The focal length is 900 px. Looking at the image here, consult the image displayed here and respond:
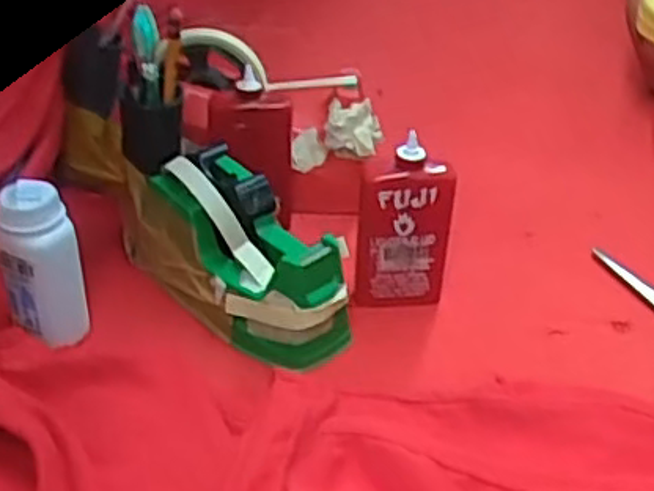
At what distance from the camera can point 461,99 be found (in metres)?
1.010

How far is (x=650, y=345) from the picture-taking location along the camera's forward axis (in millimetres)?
564

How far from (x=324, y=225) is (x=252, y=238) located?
0.437ft

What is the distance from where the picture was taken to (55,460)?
1.408 feet

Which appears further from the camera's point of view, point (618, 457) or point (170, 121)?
point (170, 121)

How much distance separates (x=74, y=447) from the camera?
0.438m

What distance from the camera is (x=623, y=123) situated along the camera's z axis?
0.990 m

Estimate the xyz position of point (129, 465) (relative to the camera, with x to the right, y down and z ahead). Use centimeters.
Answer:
(-9.4, 10.5, 43.7)

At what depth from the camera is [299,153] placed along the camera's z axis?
652mm

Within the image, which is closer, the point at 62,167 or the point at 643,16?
the point at 62,167

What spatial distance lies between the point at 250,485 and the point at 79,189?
1.123 feet

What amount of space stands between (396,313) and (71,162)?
0.280 meters

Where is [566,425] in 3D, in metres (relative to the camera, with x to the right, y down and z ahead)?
(0.124, 0.093, 0.462)

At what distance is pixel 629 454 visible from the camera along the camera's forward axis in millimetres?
449

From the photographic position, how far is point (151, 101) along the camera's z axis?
1.850 ft

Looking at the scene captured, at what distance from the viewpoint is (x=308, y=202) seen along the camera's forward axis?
0.663 m

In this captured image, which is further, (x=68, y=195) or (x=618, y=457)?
(x=68, y=195)

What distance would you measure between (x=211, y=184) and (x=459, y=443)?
0.207m

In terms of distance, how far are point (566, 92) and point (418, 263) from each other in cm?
51.1

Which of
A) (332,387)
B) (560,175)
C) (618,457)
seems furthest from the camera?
(560,175)

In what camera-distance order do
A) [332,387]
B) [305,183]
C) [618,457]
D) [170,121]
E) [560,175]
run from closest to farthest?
[618,457], [332,387], [170,121], [305,183], [560,175]

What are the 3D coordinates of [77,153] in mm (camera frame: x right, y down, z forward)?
(-184, -68, 676)

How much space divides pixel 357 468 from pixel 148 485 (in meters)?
0.100
